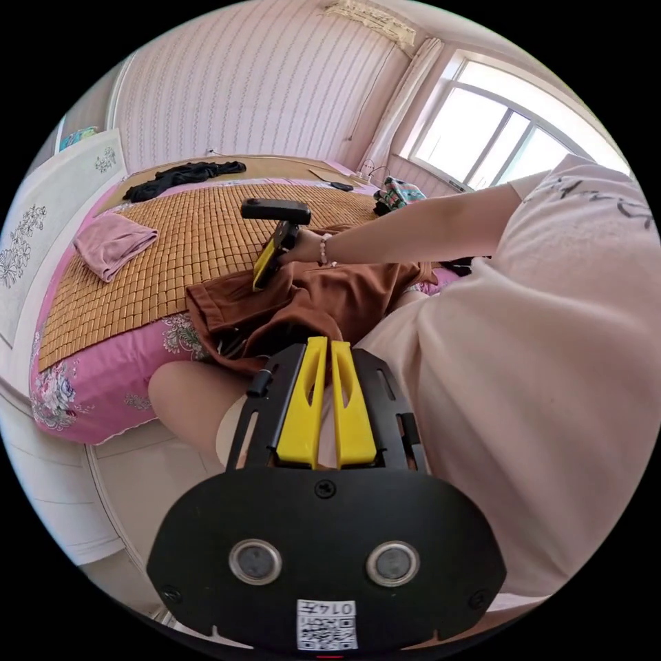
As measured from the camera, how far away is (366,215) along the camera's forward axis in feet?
2.981

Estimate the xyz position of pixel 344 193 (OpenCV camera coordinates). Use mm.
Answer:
(77, -932, 1046)

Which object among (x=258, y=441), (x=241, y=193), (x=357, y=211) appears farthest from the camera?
(x=357, y=211)

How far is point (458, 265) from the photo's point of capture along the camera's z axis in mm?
865

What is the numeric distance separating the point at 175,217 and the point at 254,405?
84.0 centimetres

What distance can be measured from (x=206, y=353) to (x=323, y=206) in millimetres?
854

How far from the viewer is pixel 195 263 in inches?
16.34

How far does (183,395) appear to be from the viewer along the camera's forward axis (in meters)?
0.261

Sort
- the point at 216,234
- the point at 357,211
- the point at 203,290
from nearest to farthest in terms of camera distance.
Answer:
the point at 203,290 < the point at 216,234 < the point at 357,211

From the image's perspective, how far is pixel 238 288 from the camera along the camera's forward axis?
39.7 centimetres

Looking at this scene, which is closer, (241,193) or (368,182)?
(241,193)

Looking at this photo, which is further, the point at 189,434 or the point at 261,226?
the point at 261,226

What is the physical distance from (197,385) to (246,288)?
0.760ft

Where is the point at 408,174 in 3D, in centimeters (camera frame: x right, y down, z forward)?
(82.5, -177.0, 155.8)

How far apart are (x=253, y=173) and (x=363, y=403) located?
4.717 feet

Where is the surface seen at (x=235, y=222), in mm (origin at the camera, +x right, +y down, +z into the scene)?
(-341, -401, 556)

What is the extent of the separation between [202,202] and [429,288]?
3.395 ft

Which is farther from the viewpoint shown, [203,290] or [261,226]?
[261,226]

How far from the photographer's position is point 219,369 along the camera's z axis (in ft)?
1.076

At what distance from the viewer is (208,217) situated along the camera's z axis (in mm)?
535

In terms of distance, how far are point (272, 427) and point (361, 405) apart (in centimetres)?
3.7

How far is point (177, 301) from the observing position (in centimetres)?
34.6

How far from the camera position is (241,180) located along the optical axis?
80.3 cm
